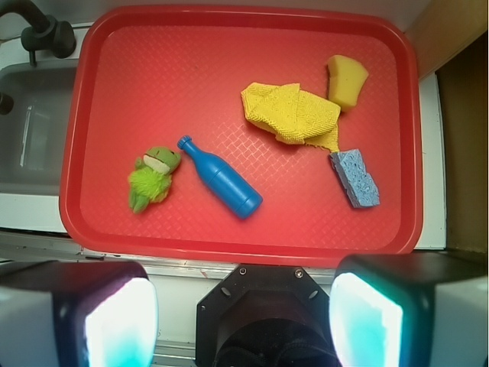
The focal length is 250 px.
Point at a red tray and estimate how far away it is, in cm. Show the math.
Position in the image: (130, 61)
Opposite edges: (69, 124), (420, 145)
Size in the image = sqrt((420 - 69)^2 + (145 - 124)^2) = 352 px
Physical size ≈ 41.4 cm
Distance from the camera = focal length * physical size / size in the image = 250 * 41.4 / 352 = 29.4 cm
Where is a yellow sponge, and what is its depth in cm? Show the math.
Position in the image: (347, 80)
Opposite edges: (329, 77), (361, 90)
Size in the image = sqrt((361 - 329)^2 + (90 - 77)^2) = 35 px
Physical size ≈ 3.9 cm
Distance from the camera = focal length * physical size / size in the image = 250 * 3.9 / 35 = 27.9 cm
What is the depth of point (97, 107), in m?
0.31
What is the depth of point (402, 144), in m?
0.29
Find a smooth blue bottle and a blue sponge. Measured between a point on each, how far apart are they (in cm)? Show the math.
Smooth blue bottle: at (220, 178), depth ≈ 27.0 cm
Blue sponge: at (354, 178), depth ≈ 26.9 cm
Gap in the image plane ≈ 14.4 cm
Depth gap = 27.0 - 26.9 = 0.1 cm
Straight-line distance = sqrt(gap in the image plane^2 + depth gap^2) = sqrt(14.4^2 + 0.1^2) = 14.4 cm
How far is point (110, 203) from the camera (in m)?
0.29
